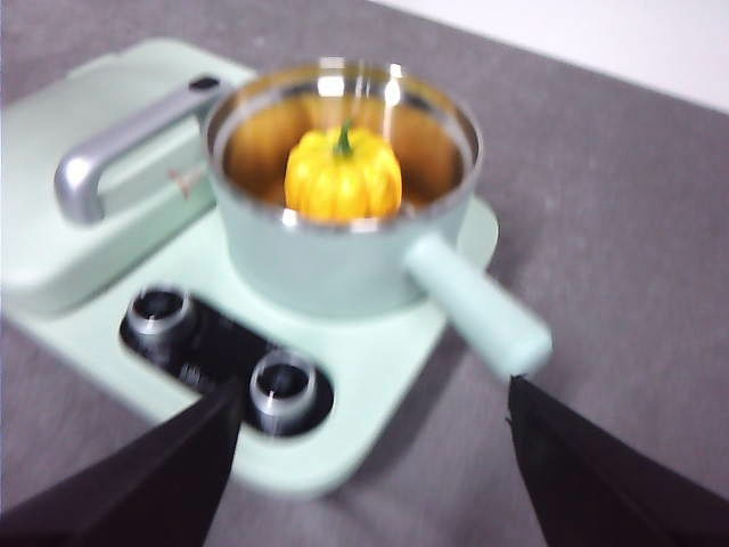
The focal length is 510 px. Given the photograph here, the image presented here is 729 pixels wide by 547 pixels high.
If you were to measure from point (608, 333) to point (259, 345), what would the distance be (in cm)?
25.7

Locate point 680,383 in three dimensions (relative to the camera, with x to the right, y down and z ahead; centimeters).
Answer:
(21.5, 7.8, 36.1)

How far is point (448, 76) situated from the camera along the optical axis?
61.1 cm

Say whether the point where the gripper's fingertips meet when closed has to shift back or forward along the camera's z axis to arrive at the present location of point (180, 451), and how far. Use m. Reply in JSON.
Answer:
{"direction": "back", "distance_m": 0.033}

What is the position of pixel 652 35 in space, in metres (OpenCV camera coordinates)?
(0.320, -0.271, 0.593)

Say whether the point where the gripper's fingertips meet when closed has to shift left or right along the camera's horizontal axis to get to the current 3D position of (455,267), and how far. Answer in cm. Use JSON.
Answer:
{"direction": "right", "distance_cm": 4.0}

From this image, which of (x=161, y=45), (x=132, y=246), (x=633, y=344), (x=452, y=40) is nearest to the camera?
(x=132, y=246)

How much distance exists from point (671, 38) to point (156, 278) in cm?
60.6

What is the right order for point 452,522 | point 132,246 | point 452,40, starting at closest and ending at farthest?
1. point 452,522
2. point 132,246
3. point 452,40

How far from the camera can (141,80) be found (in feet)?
1.314

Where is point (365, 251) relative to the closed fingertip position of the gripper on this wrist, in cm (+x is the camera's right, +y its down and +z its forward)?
(-0.5, -4.0, 13.3)

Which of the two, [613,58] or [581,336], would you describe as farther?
[613,58]

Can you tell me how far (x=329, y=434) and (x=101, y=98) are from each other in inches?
11.82

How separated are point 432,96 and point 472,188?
7.9cm

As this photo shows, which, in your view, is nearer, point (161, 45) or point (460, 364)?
point (460, 364)

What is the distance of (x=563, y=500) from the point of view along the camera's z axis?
0.093 metres

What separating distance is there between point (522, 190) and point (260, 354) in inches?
12.11

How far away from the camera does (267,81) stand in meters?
0.323

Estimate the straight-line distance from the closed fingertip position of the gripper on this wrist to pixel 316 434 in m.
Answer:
0.153

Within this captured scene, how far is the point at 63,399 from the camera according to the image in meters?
0.323

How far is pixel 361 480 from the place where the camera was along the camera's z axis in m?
0.303

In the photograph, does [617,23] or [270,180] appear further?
[617,23]

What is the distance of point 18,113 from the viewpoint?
0.364 m

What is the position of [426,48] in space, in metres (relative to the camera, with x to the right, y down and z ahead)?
(0.067, -0.283, 0.652)

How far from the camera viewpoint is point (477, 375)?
354 mm

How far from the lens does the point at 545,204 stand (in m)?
0.474

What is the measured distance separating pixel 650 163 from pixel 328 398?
1.418 ft
